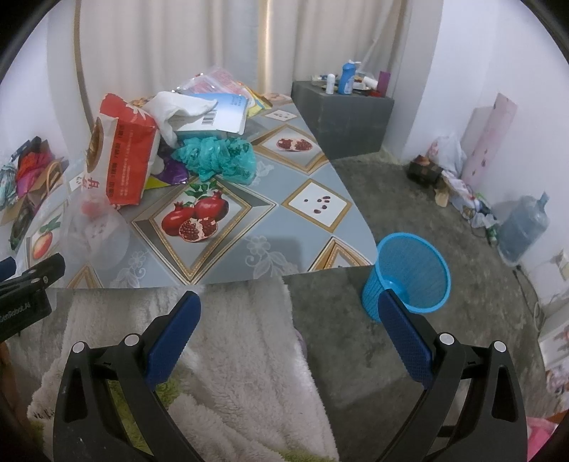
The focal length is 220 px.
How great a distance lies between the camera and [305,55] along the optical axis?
948 millimetres

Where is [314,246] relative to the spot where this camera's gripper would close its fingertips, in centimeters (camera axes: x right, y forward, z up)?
(2.5, 9.5, 2.4)

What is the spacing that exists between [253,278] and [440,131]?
1.581m

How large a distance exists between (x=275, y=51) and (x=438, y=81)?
0.964 m

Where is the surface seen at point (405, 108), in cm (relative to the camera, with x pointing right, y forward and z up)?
(73.2, 107.7, 80.2)

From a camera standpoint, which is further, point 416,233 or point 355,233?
point 416,233

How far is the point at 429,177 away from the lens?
1.068 meters

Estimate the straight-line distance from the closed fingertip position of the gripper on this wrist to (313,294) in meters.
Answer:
0.599

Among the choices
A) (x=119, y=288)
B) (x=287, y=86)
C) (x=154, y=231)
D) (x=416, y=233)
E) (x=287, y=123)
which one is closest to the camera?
(x=119, y=288)

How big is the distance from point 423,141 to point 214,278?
1523 mm

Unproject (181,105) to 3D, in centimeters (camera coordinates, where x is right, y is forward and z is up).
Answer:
(-13.8, 22.0, 16.5)

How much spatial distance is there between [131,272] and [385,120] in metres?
1.446

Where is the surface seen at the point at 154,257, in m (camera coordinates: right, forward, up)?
(-0.142, 0.200, -0.024)

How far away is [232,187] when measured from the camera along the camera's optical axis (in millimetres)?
276

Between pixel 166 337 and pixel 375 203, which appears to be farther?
pixel 375 203

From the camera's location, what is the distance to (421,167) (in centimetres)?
108.6

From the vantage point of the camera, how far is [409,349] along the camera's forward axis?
69 millimetres

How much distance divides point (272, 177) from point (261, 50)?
1.077 m

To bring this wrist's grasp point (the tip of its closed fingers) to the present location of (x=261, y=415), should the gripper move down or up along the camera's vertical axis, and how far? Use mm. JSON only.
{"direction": "down", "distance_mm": 124}

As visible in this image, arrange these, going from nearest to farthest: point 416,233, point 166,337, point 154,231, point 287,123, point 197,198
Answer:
point 166,337
point 154,231
point 197,198
point 287,123
point 416,233

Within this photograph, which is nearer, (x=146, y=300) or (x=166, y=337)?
(x=166, y=337)

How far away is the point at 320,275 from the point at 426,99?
120.6 cm

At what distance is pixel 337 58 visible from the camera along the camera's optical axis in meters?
1.015

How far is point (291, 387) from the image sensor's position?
6.80 inches

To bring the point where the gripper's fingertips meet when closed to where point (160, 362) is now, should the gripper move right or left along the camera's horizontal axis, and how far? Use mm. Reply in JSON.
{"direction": "left", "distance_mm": 48}

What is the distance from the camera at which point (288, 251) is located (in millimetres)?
218

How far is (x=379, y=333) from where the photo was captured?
618mm
